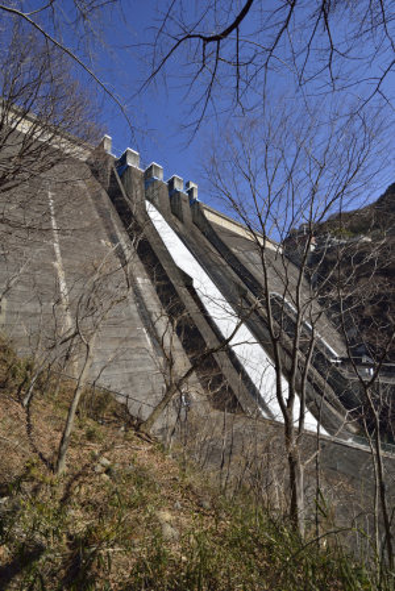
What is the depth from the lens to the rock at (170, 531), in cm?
271.9
